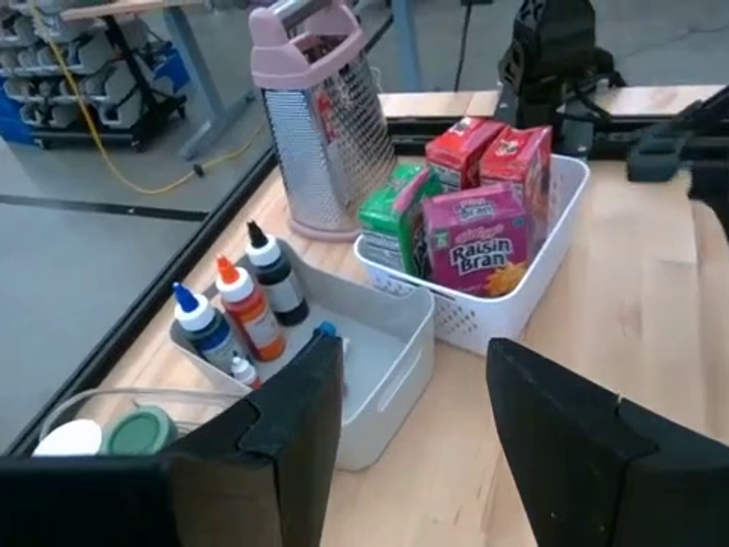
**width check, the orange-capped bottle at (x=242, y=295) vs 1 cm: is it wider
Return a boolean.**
true

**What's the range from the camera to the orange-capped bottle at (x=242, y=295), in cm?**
about 41 cm

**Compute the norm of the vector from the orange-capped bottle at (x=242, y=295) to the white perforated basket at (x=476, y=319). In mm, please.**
about 191 mm

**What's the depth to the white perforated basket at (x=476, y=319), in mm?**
about 383 mm

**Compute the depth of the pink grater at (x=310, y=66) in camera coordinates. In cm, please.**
about 46 cm

